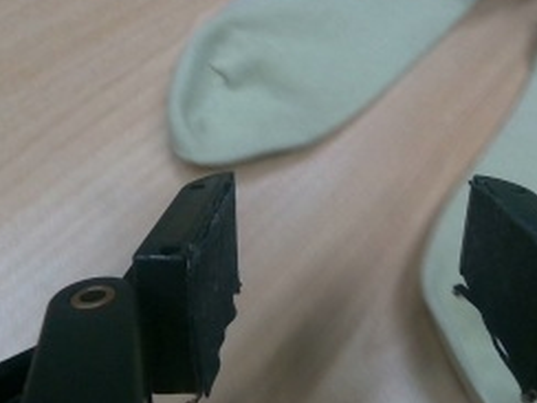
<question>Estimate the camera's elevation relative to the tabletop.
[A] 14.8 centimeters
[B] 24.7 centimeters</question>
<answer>A</answer>
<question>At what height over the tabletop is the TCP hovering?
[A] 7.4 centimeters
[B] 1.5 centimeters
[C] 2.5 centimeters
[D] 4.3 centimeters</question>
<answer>D</answer>
